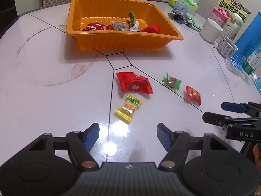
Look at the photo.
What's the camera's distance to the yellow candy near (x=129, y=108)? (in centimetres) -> 23.1
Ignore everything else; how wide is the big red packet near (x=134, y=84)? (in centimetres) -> 3.5
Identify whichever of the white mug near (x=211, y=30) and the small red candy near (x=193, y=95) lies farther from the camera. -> white mug
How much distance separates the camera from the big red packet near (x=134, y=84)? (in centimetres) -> 25.0
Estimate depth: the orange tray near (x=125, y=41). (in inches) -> 11.5
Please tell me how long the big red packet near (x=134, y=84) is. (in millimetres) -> 63
